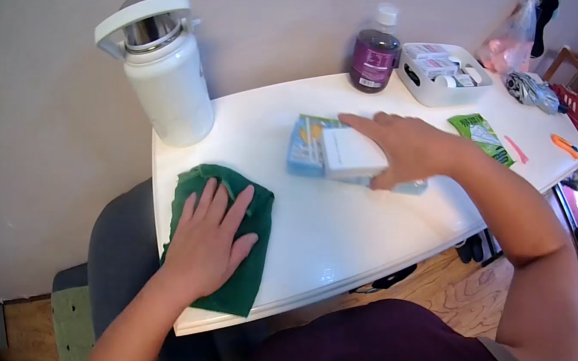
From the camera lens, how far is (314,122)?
38.3 cm

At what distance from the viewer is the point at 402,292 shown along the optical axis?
4.331 feet

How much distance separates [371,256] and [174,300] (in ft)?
0.81

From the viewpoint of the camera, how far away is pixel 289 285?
0.31m

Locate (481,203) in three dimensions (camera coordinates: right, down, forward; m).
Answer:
(0.225, 0.023, 0.253)

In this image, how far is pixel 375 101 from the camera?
0.45m

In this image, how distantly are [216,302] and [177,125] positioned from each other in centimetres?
25.3

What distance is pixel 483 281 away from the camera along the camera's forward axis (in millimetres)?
1317

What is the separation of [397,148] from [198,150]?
0.944 ft

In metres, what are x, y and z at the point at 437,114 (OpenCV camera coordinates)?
(0.287, -0.134, 0.450)

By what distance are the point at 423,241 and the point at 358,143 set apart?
0.553 ft

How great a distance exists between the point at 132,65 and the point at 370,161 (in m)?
0.32

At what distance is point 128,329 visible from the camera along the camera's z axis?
8.68 inches

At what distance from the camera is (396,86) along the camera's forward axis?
47.9cm

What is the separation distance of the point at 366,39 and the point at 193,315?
0.47 m

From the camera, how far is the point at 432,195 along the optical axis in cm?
37.2

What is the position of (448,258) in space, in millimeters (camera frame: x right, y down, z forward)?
(1042, 496, 1464)

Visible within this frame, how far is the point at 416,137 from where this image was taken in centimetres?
27.6
